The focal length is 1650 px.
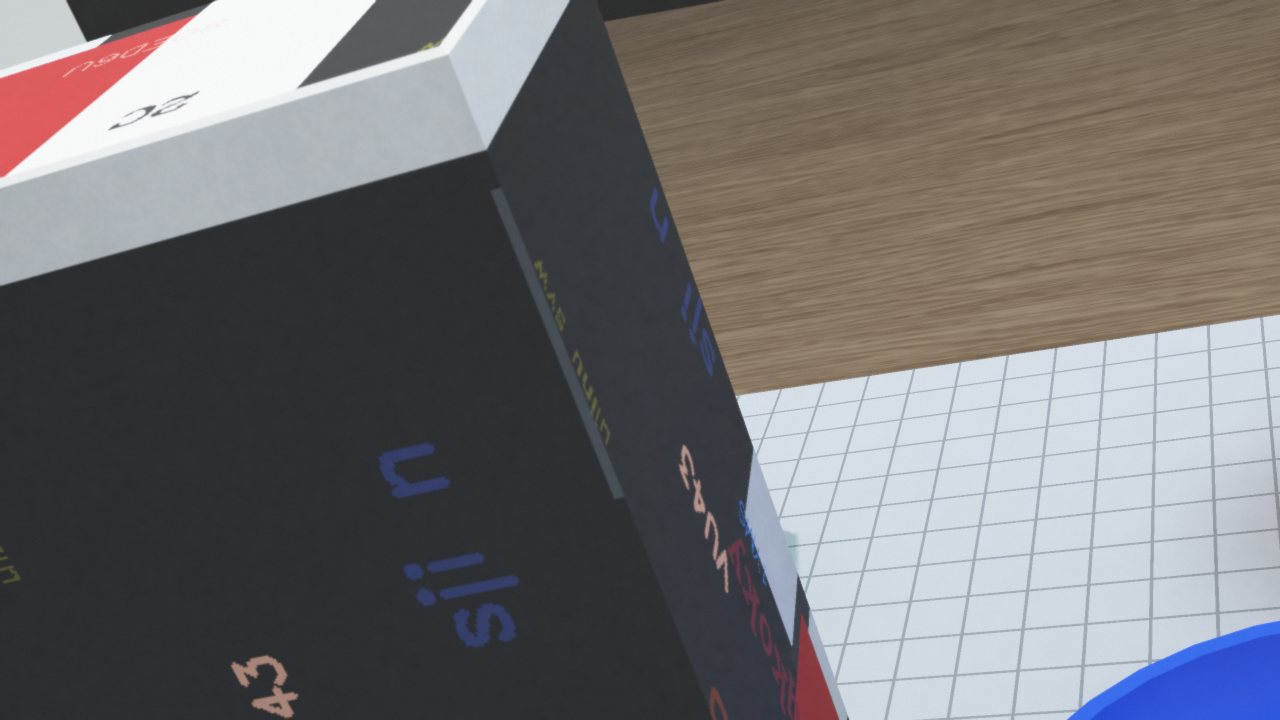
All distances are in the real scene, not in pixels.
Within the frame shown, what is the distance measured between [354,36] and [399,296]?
0.029 metres

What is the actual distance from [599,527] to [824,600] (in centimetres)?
16.6

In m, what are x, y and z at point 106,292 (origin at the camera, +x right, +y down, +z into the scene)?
(-0.058, -0.007, 0.180)

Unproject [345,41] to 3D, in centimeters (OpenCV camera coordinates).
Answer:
(-3.2, -3.5, 17.9)

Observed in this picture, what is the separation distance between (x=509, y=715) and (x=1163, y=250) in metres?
2.134

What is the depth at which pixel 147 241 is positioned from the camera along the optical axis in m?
0.176

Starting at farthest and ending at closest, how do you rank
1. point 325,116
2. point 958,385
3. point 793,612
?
point 958,385 → point 793,612 → point 325,116

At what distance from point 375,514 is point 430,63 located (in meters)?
0.056

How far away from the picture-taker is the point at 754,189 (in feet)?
9.455

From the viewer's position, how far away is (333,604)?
197mm

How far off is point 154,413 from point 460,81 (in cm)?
5.6

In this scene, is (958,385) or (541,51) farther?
(958,385)

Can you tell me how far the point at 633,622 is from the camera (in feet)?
0.633

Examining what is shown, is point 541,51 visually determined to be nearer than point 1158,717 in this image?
Yes

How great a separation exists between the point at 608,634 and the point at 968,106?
110.23 inches

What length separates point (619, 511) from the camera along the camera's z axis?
0.186 m

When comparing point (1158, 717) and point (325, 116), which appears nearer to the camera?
point (325, 116)

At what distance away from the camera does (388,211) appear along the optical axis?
0.171 metres

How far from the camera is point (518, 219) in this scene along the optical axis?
0.561 ft

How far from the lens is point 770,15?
12.442ft

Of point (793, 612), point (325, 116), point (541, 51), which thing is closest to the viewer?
point (325, 116)

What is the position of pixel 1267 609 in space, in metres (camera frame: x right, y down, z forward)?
(0.114, 0.045, 0.298)

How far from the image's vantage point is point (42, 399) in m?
0.188
